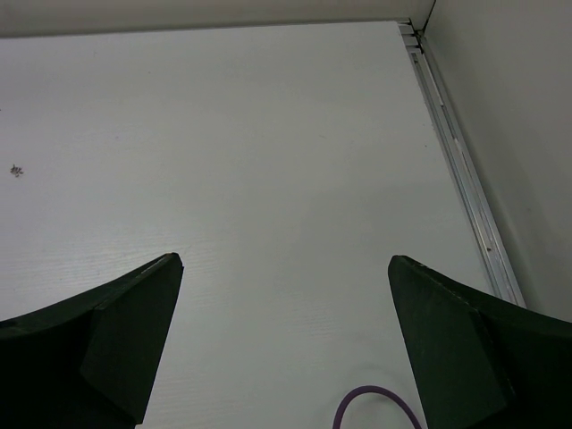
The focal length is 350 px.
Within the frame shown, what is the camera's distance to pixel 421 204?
1.588 ft

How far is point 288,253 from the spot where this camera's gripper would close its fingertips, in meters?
0.30

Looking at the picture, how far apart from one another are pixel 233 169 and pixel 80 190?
8.20 inches

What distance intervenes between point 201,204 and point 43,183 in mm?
220

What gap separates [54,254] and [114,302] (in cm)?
42.2

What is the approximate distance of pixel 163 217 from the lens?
0.46 m

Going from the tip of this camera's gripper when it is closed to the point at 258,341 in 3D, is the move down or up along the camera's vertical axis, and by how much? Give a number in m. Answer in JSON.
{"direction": "down", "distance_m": 0.128}

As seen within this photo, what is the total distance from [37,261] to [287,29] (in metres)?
0.52

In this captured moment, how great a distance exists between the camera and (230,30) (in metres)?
0.60

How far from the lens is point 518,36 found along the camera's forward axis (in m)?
0.46

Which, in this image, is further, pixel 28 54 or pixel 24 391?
pixel 28 54

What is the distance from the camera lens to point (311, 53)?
58.7 centimetres

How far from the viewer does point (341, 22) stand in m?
0.62

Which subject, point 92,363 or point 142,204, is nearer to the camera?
point 92,363

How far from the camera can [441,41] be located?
62.0 centimetres

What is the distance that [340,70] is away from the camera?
575 millimetres

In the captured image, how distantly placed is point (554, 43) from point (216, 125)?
0.44 metres

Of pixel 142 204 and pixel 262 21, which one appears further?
pixel 262 21

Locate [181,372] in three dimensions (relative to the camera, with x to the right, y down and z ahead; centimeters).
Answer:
(-11.3, 17.8, 39.1)

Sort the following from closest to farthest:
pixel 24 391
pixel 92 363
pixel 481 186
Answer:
pixel 24 391 < pixel 92 363 < pixel 481 186

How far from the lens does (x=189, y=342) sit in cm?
40.3

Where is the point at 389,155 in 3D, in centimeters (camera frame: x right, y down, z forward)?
(15.5, -8.5, 51.4)

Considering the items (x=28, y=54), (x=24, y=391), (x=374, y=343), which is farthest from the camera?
(x=28, y=54)

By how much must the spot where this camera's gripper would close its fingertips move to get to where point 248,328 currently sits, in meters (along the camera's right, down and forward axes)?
(-0.040, 0.114, 0.263)

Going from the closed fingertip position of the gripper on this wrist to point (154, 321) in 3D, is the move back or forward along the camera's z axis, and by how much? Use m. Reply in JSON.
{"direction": "back", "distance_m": 0.027}

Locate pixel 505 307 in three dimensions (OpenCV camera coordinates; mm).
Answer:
(56, 24, 87)

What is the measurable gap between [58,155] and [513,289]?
640 millimetres
